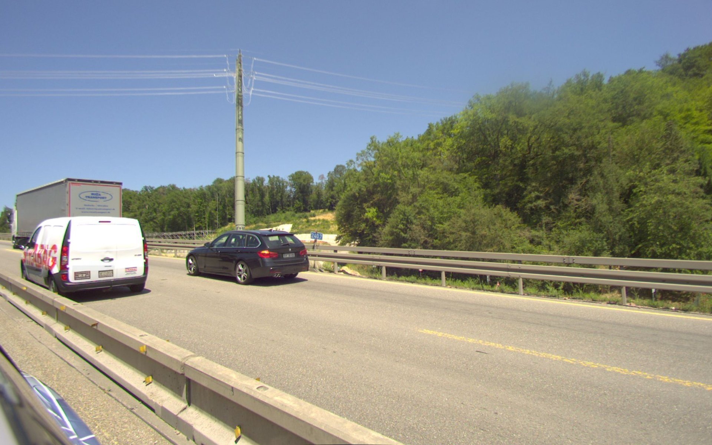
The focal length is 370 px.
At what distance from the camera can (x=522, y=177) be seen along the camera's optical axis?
5432cm

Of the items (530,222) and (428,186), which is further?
(428,186)

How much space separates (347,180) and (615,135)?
141 ft

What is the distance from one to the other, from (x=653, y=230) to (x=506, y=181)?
25.5m

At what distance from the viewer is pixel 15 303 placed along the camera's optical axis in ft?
22.8

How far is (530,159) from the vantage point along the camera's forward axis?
5420cm

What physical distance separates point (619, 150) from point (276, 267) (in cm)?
4605

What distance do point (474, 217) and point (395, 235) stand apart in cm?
1404

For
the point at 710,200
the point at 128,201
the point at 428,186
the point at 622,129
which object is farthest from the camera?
the point at 428,186

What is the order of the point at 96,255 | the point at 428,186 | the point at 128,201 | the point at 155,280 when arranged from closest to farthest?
the point at 96,255, the point at 155,280, the point at 128,201, the point at 428,186

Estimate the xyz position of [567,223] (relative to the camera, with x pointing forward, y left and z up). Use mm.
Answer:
(44666, -26208, -281)

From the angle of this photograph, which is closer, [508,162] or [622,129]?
[622,129]

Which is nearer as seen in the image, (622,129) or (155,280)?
(155,280)

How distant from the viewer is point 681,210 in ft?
105

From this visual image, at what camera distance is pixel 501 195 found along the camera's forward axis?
57718 mm

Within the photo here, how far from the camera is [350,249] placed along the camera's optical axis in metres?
12.2

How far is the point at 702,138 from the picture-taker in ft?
150

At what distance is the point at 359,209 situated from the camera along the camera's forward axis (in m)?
75.6

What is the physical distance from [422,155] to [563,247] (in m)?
31.7

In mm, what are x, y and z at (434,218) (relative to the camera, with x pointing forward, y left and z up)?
(50472, -11515, 292)

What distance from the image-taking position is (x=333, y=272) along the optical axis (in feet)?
30.3

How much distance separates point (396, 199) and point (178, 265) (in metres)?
55.4

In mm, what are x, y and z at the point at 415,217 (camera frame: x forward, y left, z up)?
(51912, -9201, 448)
